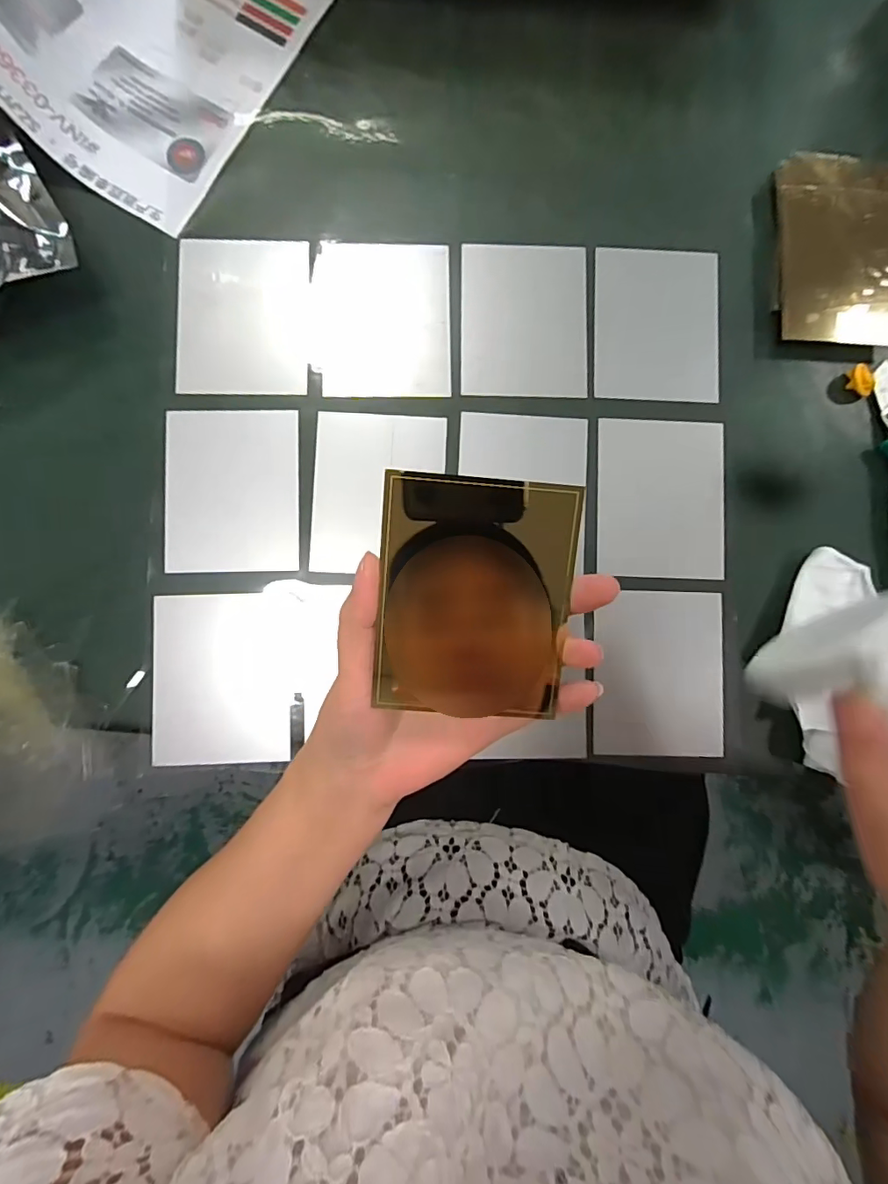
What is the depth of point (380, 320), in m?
0.318
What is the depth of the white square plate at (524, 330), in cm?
32.3
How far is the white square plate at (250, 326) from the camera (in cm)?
31.8
